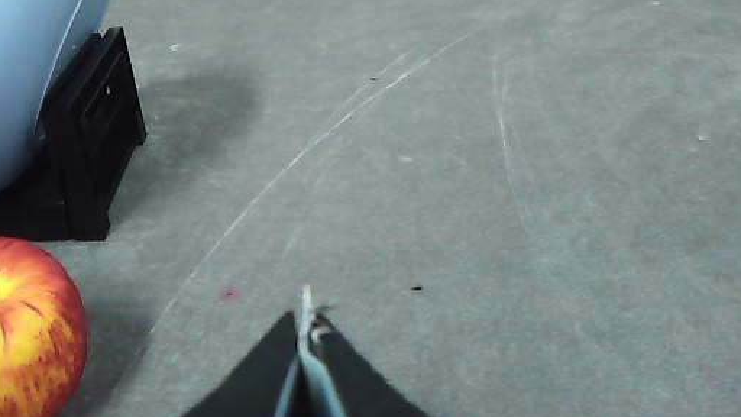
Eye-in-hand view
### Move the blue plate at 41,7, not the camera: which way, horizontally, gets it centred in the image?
Right

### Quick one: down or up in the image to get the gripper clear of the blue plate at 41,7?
Down

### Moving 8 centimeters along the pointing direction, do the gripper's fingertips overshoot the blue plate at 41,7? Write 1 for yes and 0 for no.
0

